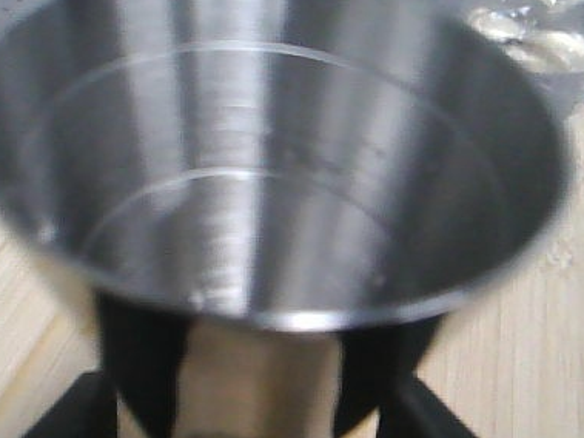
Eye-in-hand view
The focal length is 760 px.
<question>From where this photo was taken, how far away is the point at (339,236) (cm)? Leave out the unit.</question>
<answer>9.2</answer>
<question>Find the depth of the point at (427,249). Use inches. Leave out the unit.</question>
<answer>3.1</answer>
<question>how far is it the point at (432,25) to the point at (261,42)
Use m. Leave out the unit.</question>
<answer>0.018</answer>
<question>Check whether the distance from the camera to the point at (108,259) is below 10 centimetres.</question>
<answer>Yes</answer>
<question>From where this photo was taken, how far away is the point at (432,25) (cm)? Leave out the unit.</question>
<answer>7.3</answer>
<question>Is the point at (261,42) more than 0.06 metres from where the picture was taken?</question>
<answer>Yes</answer>
